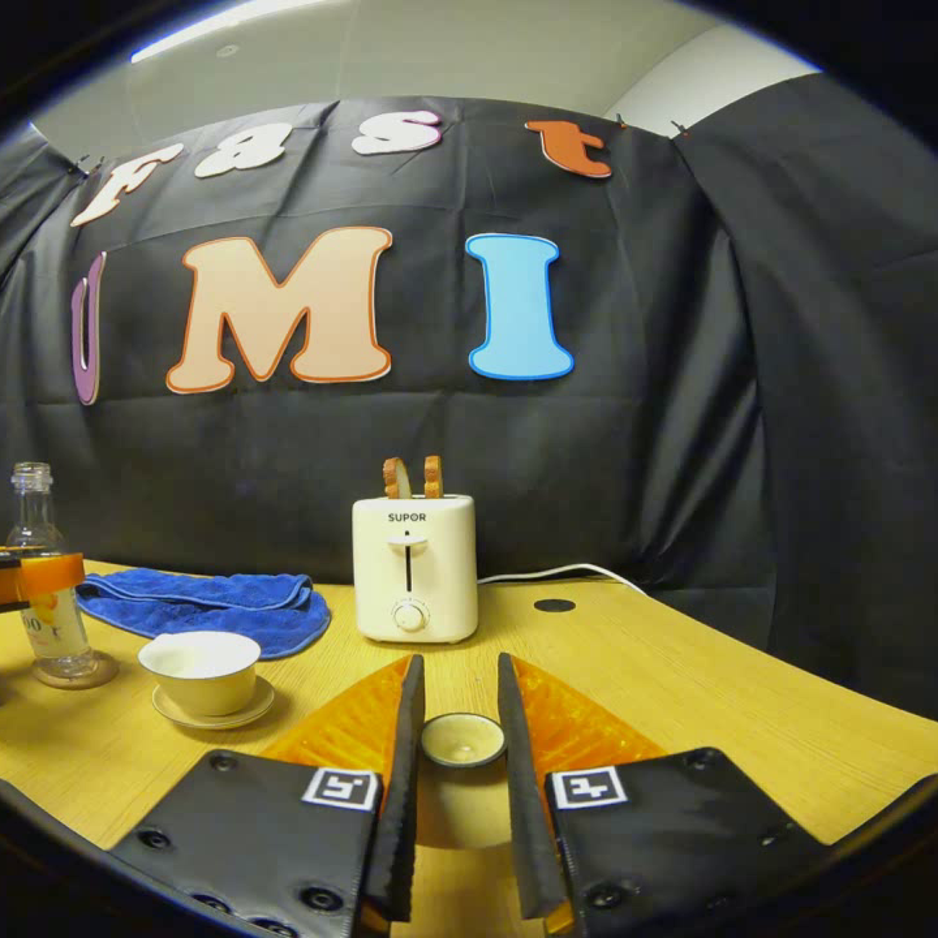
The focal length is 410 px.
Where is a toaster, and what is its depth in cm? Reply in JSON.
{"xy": [416, 532], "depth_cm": 40.3}
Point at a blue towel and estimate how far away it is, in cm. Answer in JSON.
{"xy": [155, 603], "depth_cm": 40.5}
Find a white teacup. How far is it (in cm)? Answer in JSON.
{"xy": [201, 662], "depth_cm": 22.5}
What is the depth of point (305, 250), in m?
0.591
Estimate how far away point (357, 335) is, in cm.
61.4
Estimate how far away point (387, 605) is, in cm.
40.5
